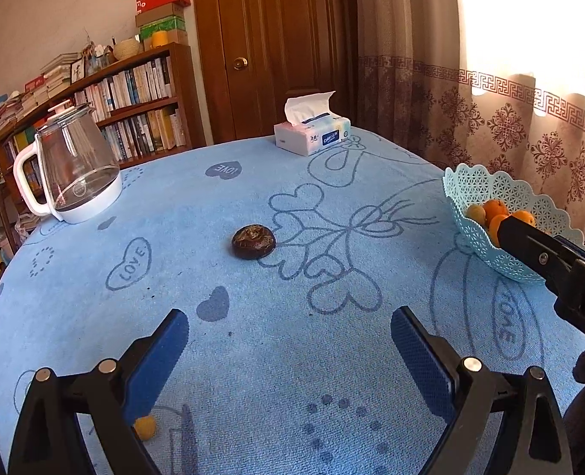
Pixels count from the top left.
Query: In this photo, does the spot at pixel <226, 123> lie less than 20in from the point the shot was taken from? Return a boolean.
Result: False
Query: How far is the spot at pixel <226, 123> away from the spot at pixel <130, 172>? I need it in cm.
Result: Roughly 96.3cm.
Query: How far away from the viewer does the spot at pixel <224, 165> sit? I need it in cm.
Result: Roughly 44.8cm.
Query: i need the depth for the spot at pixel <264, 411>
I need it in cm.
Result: Roughly 14.4cm.
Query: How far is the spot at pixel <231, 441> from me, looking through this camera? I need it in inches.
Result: Roughly 4.9in.
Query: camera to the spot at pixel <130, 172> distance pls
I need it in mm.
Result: Roughly 471mm.
